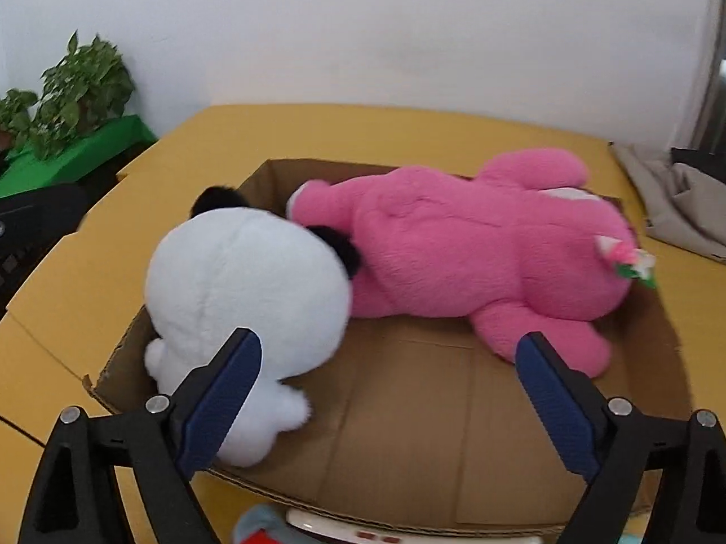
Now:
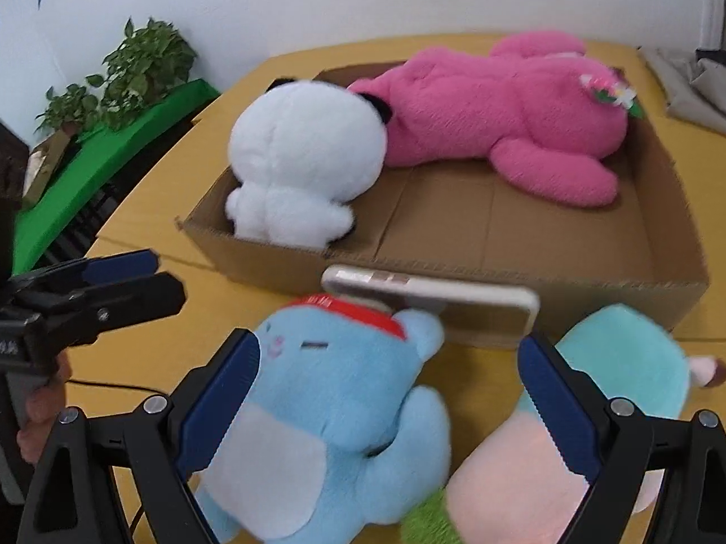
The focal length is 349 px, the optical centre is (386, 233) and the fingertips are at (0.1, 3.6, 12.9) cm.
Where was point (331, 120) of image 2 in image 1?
[285, 289]
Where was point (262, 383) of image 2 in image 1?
out of view
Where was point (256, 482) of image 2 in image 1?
out of view
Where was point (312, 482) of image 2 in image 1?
out of view
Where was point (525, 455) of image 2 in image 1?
out of view
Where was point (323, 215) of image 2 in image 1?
[273, 405]
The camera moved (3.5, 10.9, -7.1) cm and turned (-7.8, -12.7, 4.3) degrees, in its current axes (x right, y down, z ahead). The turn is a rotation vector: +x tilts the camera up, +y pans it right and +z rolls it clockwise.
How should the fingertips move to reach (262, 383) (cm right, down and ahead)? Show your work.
Same point in image 1: out of view, so can't triangulate
Depth ~ 16.6 cm
Right of the camera ~ -6.6 cm
Down from the camera ~ 8.1 cm
Offset = (right, down, depth) - fingertips = (-6.6, 8.1, 16.6) - (0.1, 3.6, 12.9) = (-6.7, 4.5, 3.7) cm
Between the fingers? no
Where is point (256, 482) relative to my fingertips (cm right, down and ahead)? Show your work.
Same point in image 1: out of view, so can't triangulate
Depth ~ 13.4 cm
Right of the camera ~ -6.6 cm
Down from the camera ~ 12.6 cm
Offset = (right, down, depth) - fingertips = (-6.6, 12.6, 13.4) - (0.1, 3.6, 12.9) = (-6.7, 9.0, 0.5) cm
Between the fingers? no
